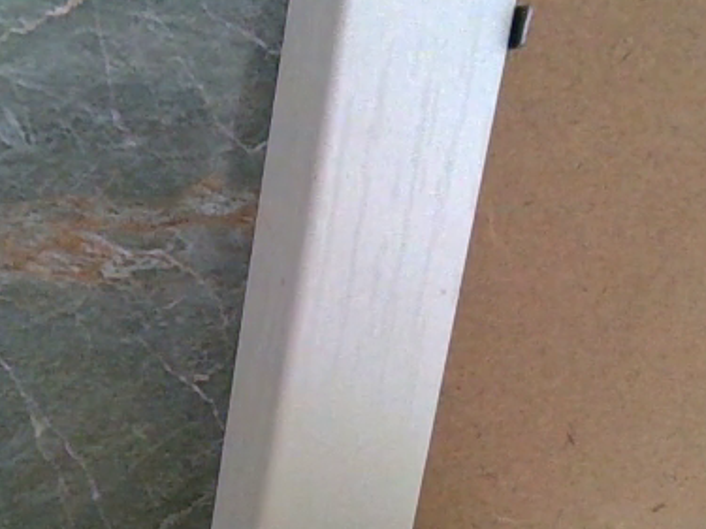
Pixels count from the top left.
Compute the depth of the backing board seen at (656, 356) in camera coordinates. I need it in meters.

0.122

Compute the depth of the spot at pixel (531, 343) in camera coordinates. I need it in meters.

0.113

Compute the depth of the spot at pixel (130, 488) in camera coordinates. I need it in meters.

0.097

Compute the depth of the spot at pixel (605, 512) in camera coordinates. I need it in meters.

0.122

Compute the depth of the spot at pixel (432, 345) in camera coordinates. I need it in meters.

0.083

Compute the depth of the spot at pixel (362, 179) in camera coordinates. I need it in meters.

0.079

